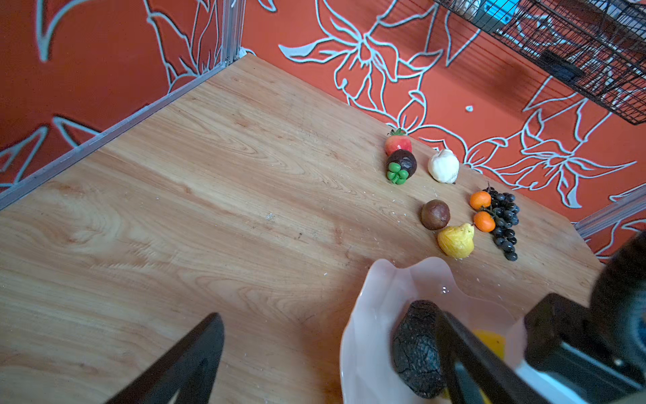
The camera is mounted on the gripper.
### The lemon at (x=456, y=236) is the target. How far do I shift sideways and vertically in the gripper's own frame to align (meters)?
The sideways and vertical offset from the gripper's axis to the lemon at (x=456, y=236) is 0.22 meters right and 0.14 meters down.

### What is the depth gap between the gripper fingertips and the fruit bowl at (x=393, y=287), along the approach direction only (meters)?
I'd say 0.14 meters.

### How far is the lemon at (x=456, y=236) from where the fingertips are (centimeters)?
Around 36 centimeters to the lemon at (x=456, y=236).

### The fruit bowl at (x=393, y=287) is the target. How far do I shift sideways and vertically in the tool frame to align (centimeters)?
The gripper should go 8 centimeters right and 13 centimeters down.

